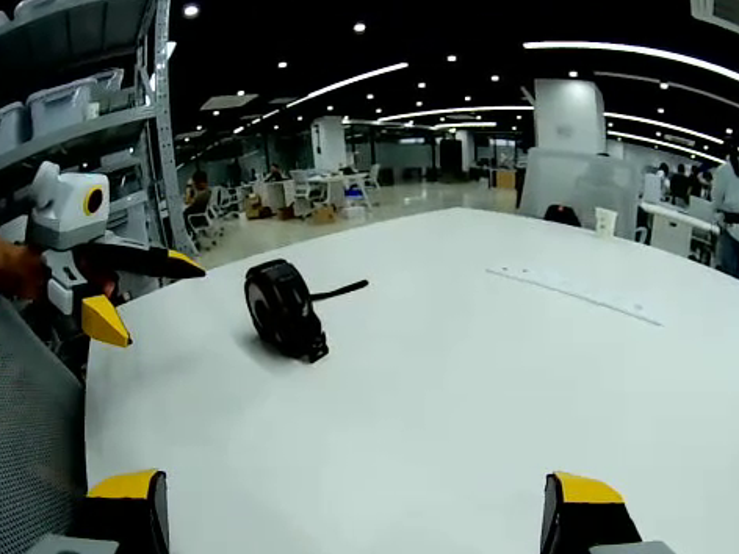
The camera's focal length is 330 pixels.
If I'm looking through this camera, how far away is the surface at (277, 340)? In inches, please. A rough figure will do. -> 13 in
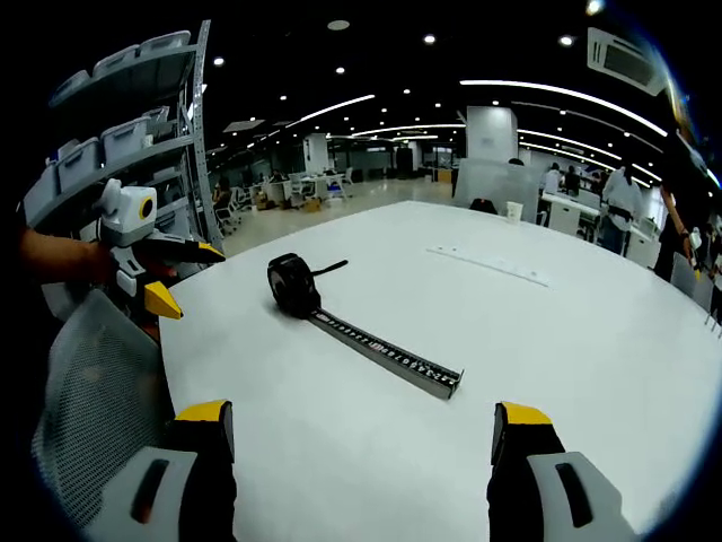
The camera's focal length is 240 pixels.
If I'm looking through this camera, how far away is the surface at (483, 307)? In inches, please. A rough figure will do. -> 13 in
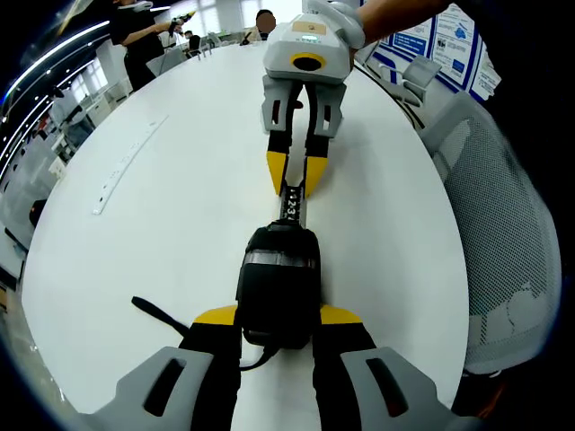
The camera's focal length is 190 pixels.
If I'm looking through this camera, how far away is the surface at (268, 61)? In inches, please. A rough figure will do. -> 5 in
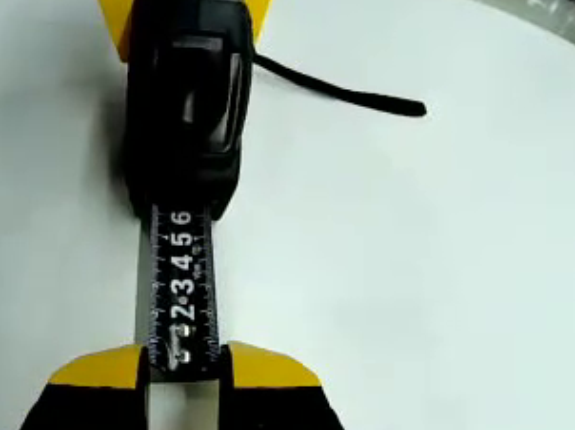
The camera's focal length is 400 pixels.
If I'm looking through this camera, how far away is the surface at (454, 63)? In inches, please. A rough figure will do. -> 14 in
